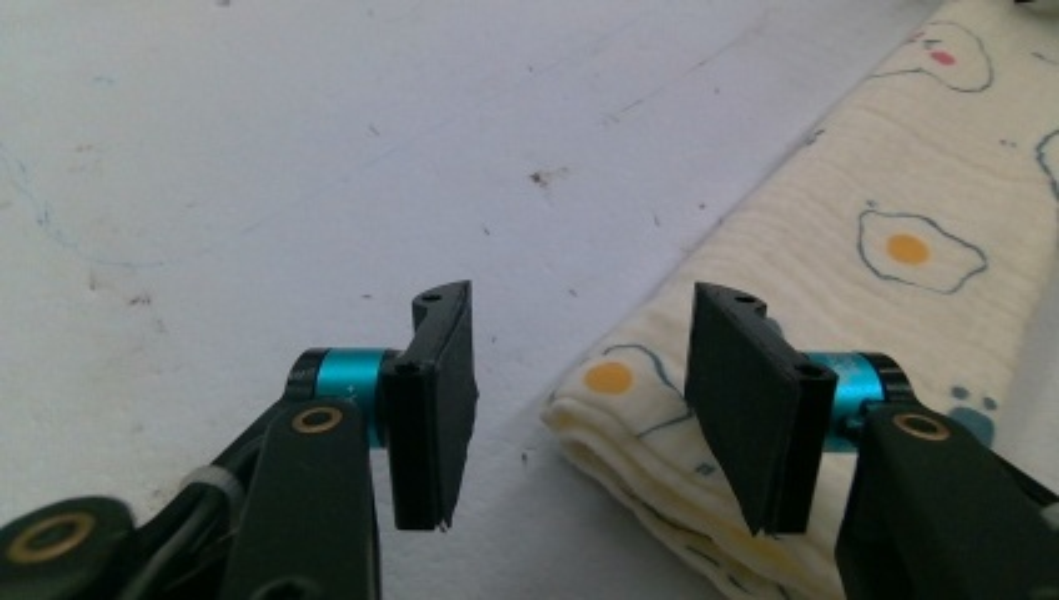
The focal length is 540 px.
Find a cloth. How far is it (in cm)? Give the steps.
Pixel: (887, 243)
Opposite edges: (762, 186), (995, 419)
Span in pixels = sqrt((995 - 762)^2 + (419 - 186)^2) = 330 px
True span: about 7.8 cm
Depth = focal length * true span / span in pixels = 540 * 7.8 / 330 = 12.8 cm
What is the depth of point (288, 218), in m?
0.158
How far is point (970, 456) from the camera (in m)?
0.061
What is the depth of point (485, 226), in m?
0.161
